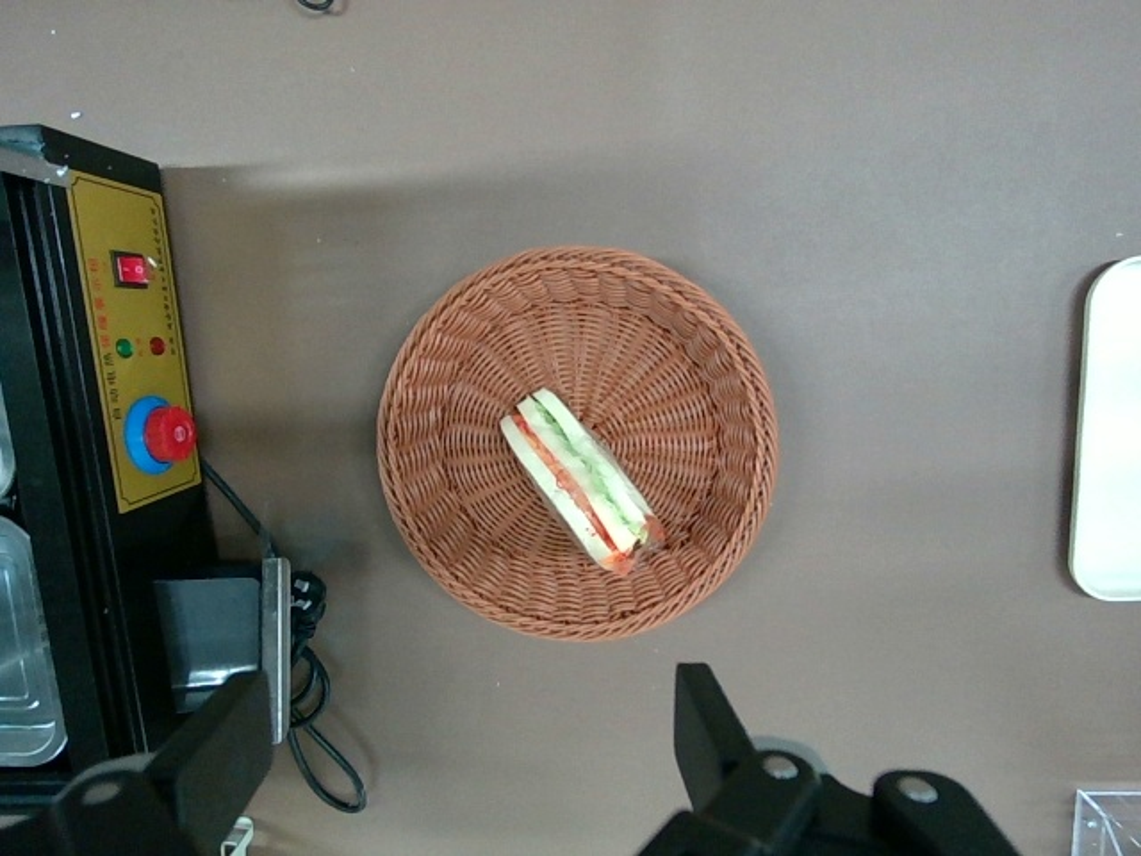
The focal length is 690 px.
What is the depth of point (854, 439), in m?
0.543
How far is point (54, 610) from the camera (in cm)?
45.1
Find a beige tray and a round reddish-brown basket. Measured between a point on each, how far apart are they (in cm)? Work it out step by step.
Beige tray: at (1109, 446), depth ≈ 52.7 cm
Round reddish-brown basket: at (446, 446), depth ≈ 55.4 cm
Difference in the image plane ≈ 51.3 cm
Depth difference = 55.4 − 52.7 = 2.7 cm
Distance = √(difference in the image plane² + depth difference²) = √(51.3² + 2.7²) = 51.4 cm
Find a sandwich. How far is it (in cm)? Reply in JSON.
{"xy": [580, 478], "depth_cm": 46.7}
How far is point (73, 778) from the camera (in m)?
0.489
